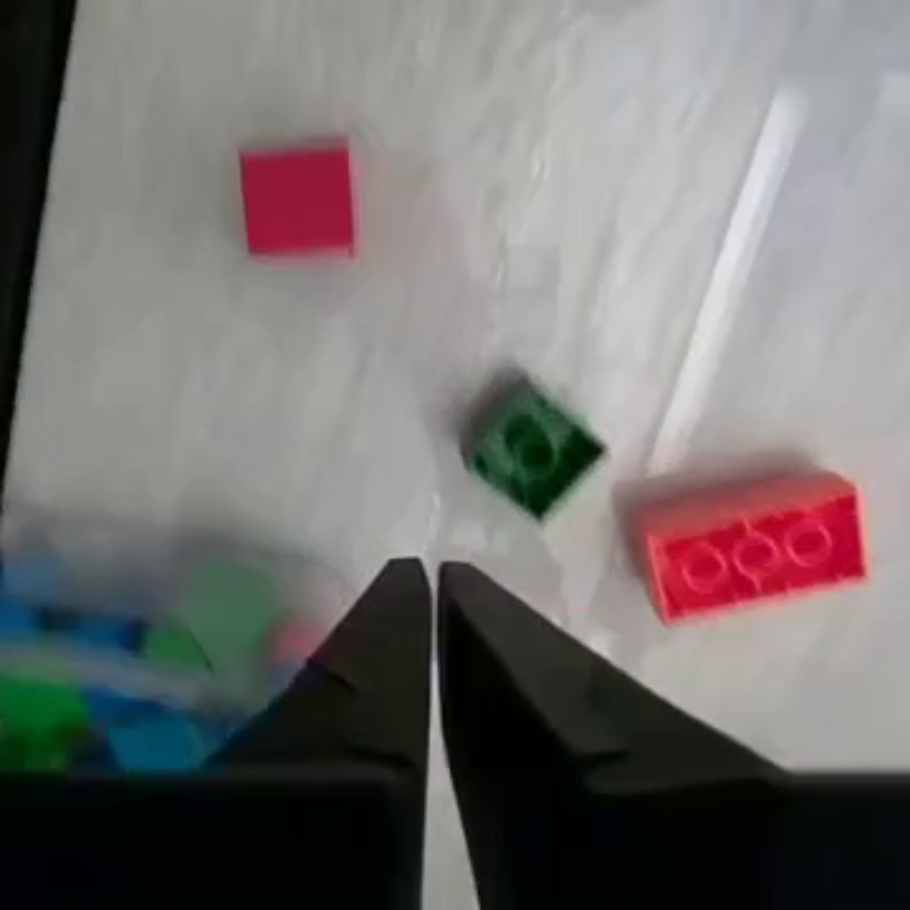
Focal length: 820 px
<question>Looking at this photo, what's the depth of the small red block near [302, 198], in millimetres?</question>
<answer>230</answer>
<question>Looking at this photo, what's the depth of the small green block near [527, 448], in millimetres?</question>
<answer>254</answer>
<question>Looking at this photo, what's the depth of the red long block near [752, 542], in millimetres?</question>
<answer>254</answer>
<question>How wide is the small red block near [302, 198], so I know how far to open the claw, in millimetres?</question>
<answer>32</answer>
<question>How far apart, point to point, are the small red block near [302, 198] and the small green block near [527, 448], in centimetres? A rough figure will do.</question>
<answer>10</answer>
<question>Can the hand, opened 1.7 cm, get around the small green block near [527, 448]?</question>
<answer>no</answer>
